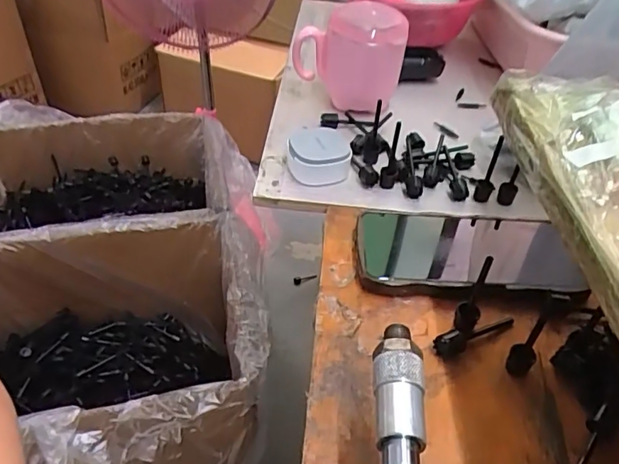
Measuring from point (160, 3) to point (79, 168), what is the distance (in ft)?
1.21

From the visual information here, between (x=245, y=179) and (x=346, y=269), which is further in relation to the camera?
(x=245, y=179)

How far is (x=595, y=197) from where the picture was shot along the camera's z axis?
226mm

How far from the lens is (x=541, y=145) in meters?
0.26

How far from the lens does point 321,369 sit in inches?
12.68

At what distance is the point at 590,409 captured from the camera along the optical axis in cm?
30.3

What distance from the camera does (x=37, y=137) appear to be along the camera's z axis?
100.3cm

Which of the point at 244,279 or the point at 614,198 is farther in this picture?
the point at 244,279

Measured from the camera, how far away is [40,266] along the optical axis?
2.572ft

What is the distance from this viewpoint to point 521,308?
0.36m

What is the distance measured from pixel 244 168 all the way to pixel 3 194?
1.586ft

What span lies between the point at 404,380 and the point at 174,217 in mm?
631

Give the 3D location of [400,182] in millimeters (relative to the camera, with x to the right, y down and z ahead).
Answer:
(81, -44, 462)

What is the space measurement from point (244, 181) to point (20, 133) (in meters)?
0.43

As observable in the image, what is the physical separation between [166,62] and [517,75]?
154.2 cm

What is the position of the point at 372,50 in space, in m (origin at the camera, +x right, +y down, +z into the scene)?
(0.059, -0.171, 0.493)

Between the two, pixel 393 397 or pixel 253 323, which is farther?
pixel 253 323

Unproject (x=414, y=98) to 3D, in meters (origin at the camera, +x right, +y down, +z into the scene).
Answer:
(0.119, -0.151, 0.591)

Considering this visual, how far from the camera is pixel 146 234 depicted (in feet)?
2.62

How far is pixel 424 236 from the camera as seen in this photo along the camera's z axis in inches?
17.63

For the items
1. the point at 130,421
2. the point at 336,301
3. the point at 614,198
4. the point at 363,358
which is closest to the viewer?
the point at 614,198

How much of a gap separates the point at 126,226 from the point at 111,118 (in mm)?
348

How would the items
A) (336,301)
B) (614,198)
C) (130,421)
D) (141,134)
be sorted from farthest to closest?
1. (141,134)
2. (130,421)
3. (336,301)
4. (614,198)
